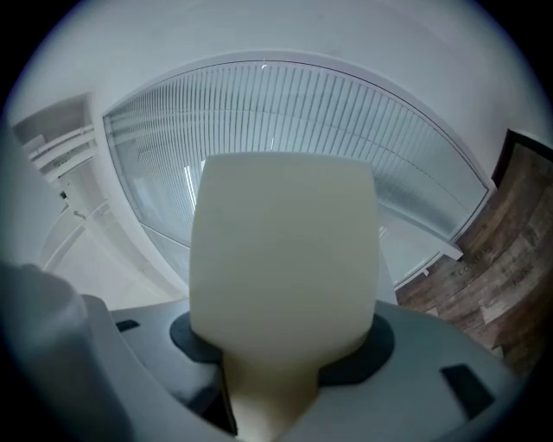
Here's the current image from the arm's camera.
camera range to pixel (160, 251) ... 133.3 centimetres
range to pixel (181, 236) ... 88.8 centimetres
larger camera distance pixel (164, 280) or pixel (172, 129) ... Pixel (164, 280)
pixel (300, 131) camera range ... 32.2 centimetres
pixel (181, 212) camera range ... 69.8 centimetres
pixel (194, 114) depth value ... 33.4 centimetres
